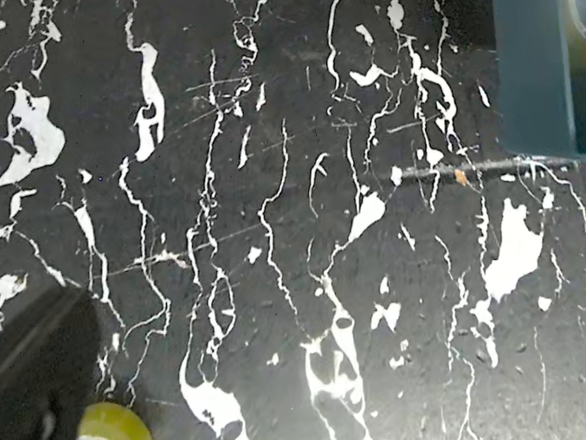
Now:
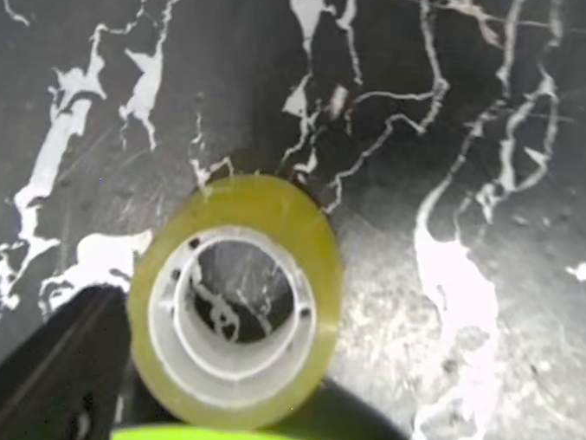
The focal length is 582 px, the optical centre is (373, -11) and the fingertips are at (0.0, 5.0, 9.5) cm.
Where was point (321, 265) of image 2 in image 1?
[128, 436]
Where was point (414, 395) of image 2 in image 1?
out of view
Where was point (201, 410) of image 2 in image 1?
out of view
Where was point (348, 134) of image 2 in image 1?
[127, 357]
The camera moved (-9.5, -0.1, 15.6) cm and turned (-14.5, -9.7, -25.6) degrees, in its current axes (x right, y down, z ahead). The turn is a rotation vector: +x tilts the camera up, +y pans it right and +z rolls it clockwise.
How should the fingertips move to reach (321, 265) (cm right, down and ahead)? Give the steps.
Match in image 1: (128, 436)
Lens distortion: small, but non-square pixels can throw off triangulation
Estimated depth ≈ 12.8 cm
Right of the camera ≈ -1.1 cm
Down from the camera ≈ 5.7 cm
From the fingertips = (right, down, depth) - fingertips = (-1.1, 5.7, 12.8) - (0.0, 5.0, 9.5) = (-1.1, 0.7, 3.3) cm
Between the fingers? no
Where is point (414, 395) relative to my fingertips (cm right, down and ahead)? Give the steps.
Match in image 1: out of view, so can't triangulate
Estimated depth ≈ 13.9 cm
Right of the camera ≈ 1.0 cm
Down from the camera ≈ 9.1 cm
From the fingertips = (right, down, depth) - fingertips = (1.0, 9.1, 13.9) - (0.0, 5.0, 9.5) = (1.0, 4.1, 4.4) cm
Between the fingers? no
